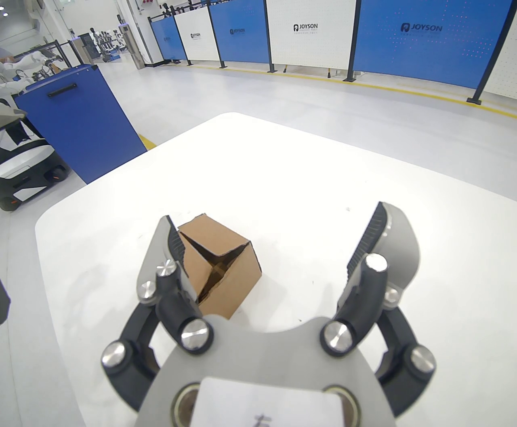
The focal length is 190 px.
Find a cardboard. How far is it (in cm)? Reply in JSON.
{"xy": [223, 269], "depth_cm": 18.1}
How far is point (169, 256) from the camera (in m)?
0.09
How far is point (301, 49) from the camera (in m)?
3.05
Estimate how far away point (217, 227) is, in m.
0.21
